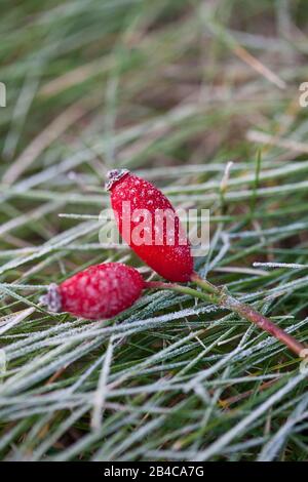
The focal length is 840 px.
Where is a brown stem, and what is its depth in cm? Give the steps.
Position in the image: (249, 315)
Edges: (192, 276), (305, 352)
Apparent size = √((305 - 192)² + (352 - 276)²) = 136 px
Physical size ≈ 2.4 cm
Distance = focal length · physical size / apparent size = 840 · 2.4 / 136 = 14.8 cm
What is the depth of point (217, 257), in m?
0.170
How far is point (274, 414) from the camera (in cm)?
14.2
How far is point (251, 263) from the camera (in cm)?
17.8
